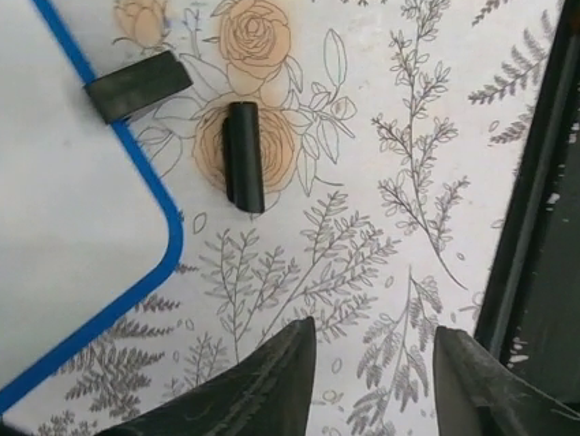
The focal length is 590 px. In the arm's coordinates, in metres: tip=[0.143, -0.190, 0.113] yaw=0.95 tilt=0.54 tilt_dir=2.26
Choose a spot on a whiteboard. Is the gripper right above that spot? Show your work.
Whiteboard: pixel (27, 239)
Spot straight below the gripper: (334, 226)
Offset right in the picture ≈ -0.094 m
Offset up in the picture ≈ 0.018 m (measured in the arm's xy plane; from this camera angle, the point appears below the landing spot)
Picture right, in the arm's axes = (cos(yaw), sin(yaw)) = (cos(0.95), sin(0.95)) = (0.582, 0.813)
Picture up, in the arm's axes = (-sin(yaw), cos(yaw)) = (-0.813, 0.582)
Move = offset right × picture right + offset up × picture up = -0.094 × (0.582, 0.813) + 0.018 × (-0.813, 0.582) = (-0.069, -0.066) m
Goal = tip + move = (0.143, -0.190) + (-0.069, -0.066) = (0.074, -0.256) m
Distance to move = √((-0.069)² + (-0.066)²) = 0.095 m
Lined up (within 0.02 m)? 0.095 ≥ 0.02, so no
